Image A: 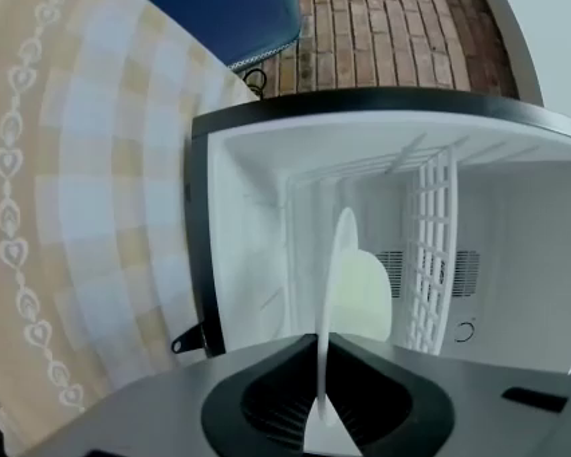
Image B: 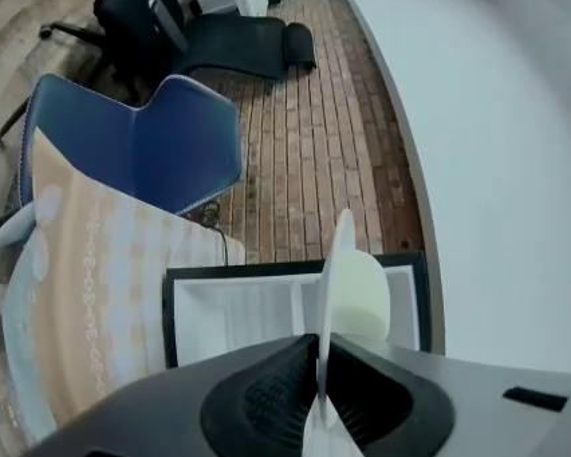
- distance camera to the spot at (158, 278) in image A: 18.2 cm.
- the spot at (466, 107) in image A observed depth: 10.1 cm.
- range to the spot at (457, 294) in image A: 27.0 cm.
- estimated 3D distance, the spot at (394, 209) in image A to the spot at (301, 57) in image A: 57.0 cm.
